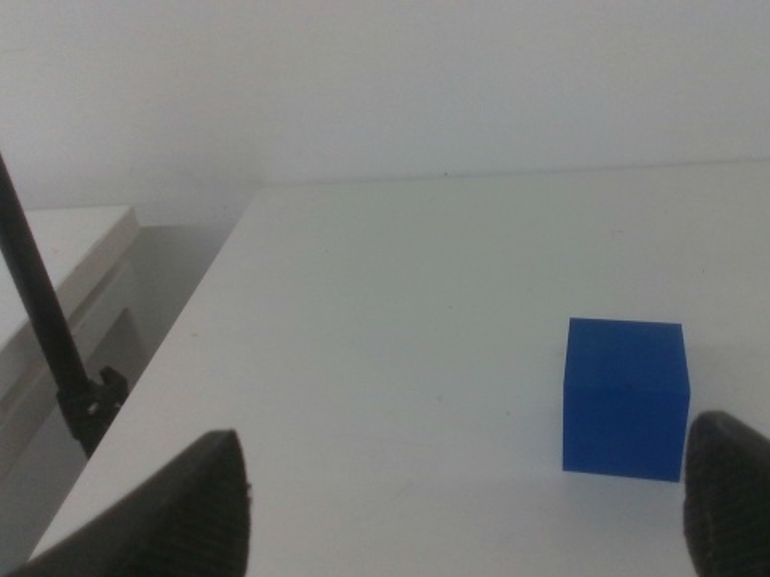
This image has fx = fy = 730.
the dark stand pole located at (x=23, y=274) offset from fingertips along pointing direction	29.6 cm.
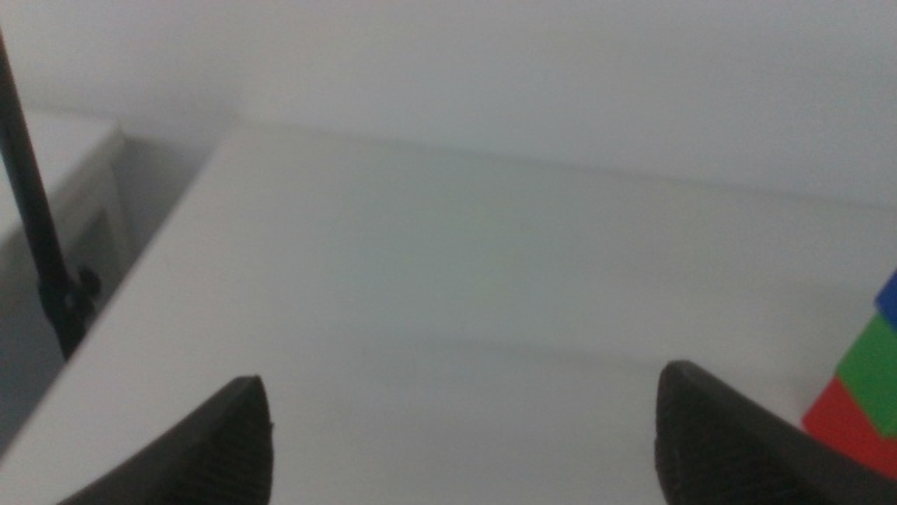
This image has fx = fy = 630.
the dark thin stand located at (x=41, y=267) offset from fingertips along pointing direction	31.3 cm.
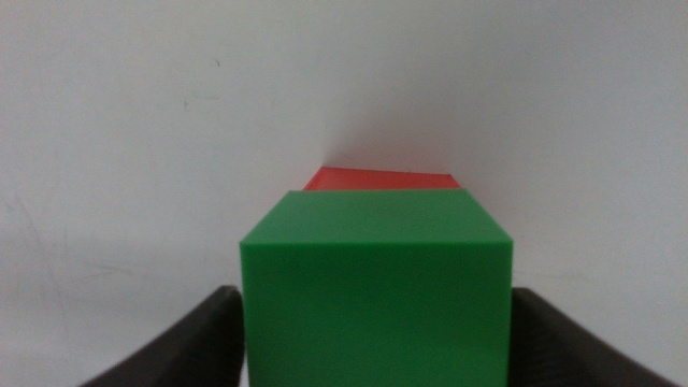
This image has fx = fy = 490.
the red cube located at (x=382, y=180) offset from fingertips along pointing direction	6.9 cm.
